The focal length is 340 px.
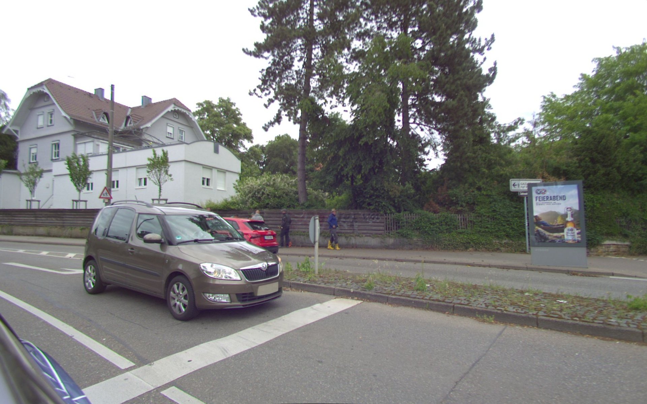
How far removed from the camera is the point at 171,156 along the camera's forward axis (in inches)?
991

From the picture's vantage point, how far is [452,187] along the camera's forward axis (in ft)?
53.1

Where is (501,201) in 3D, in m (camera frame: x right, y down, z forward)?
(8.13, 0.01, 14.92)

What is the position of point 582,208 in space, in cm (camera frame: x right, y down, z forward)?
(784, 22, 998)

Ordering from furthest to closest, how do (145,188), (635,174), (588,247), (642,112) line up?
(145,188) > (642,112) > (635,174) > (588,247)

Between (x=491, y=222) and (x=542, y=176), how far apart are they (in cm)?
332

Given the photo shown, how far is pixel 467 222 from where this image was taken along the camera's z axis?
49.2ft

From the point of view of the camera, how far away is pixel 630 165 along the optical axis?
14.4 m

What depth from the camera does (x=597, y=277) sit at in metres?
8.84

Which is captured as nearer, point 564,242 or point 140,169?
point 564,242

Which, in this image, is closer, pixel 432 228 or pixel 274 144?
pixel 432 228

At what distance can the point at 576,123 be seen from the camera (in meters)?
19.0

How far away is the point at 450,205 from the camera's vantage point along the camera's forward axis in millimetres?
15413

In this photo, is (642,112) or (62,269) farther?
(642,112)

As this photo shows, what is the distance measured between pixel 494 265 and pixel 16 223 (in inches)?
1196

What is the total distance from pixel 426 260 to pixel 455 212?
4.64 meters

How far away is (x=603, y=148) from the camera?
14.6 metres

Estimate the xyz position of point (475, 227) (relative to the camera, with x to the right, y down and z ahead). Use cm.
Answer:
(696, 114, 1493)

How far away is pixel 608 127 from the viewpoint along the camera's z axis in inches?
584

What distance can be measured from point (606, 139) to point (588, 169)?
133 centimetres

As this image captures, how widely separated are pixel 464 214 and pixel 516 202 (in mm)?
2264

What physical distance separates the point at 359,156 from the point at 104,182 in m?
23.6

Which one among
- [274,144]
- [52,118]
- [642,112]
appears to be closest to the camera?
[642,112]
